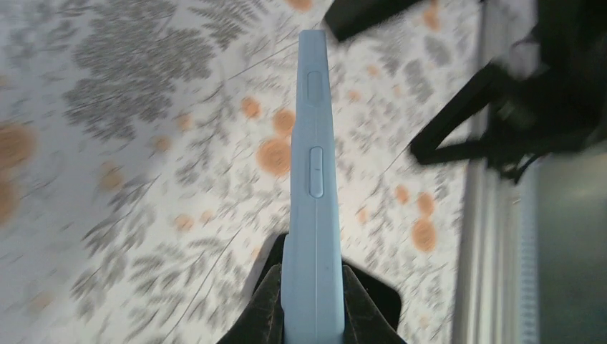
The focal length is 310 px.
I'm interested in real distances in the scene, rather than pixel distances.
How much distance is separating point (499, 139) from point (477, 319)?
308 millimetres

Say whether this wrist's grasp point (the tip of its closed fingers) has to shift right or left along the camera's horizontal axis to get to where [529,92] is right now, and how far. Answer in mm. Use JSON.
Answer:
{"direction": "right", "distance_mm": 115}

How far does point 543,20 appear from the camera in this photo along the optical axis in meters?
0.147

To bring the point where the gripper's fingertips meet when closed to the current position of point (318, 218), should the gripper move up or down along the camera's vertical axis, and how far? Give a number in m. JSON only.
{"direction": "up", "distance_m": 0.023}

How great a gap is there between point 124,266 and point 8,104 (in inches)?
5.60

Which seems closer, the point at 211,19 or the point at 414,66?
the point at 211,19

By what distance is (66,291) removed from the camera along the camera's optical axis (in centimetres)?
20.6

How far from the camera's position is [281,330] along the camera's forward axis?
0.216 ft

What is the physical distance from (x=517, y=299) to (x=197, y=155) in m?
0.444

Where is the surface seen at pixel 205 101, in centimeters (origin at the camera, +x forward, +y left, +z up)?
(28.9, 9.2, 6.5)

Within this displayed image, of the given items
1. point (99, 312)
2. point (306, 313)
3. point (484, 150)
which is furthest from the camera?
point (99, 312)

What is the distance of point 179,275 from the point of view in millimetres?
240

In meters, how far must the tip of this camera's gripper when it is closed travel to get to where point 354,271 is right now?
0.226

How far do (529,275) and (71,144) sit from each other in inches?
22.05

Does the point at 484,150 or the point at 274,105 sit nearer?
the point at 484,150

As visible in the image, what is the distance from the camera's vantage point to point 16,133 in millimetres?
217

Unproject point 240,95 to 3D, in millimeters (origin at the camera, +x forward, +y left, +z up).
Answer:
(307, 63, 75)

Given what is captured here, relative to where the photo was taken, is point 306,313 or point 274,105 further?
point 274,105

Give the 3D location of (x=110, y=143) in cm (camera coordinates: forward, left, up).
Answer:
(24.2, 15.3, 2.2)

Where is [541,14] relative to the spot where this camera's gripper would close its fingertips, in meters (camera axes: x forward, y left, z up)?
(0.052, -0.111, 0.109)

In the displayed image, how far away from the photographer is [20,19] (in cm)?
23.7

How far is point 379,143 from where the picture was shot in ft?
1.238

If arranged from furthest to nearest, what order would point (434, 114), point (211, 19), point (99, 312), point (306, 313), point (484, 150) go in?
1. point (434, 114)
2. point (211, 19)
3. point (99, 312)
4. point (484, 150)
5. point (306, 313)

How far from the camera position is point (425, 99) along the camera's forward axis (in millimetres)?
443

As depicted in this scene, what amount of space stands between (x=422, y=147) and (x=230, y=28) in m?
0.248

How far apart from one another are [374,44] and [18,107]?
38.6 cm

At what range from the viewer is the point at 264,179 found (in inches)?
11.61
